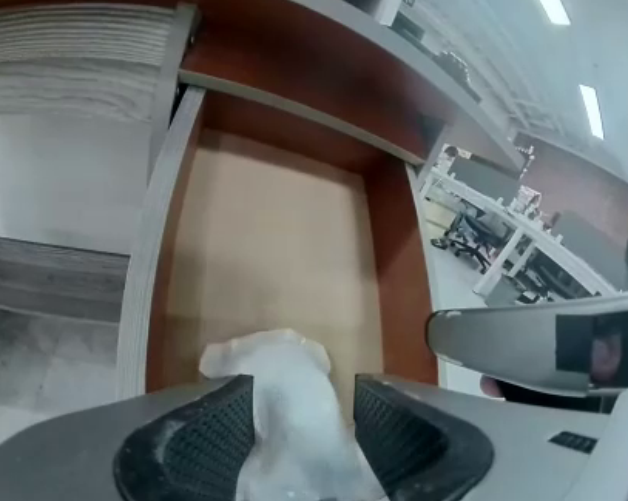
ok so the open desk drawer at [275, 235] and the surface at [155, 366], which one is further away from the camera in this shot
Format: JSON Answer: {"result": "open desk drawer at [275, 235]"}
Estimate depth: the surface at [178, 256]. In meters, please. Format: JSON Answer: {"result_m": 0.136}
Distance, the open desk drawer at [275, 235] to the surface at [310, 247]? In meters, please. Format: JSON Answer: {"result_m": 0.031}
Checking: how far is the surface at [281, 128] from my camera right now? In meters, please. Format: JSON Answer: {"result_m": 0.187}
